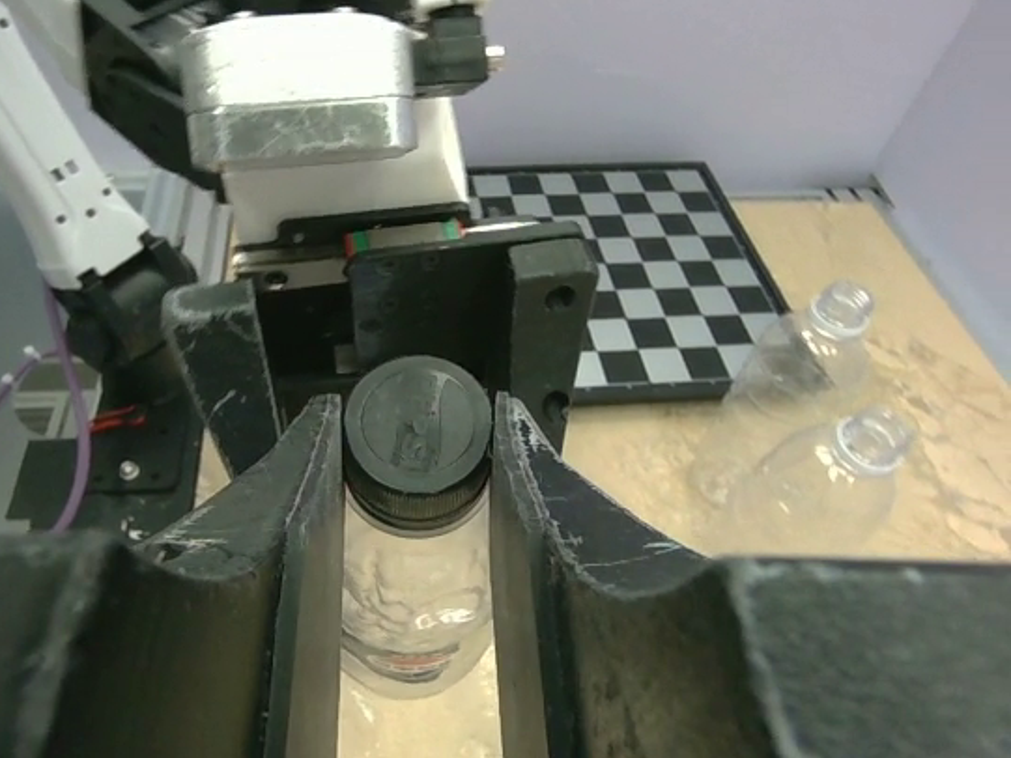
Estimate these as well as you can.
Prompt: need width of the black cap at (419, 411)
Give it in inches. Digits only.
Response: 0.9

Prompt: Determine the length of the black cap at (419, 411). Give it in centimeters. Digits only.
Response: 3.1

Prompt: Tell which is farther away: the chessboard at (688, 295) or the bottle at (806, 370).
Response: chessboard

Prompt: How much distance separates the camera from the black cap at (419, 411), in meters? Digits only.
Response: 0.133

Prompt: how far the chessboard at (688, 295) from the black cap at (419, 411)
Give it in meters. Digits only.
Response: 0.594

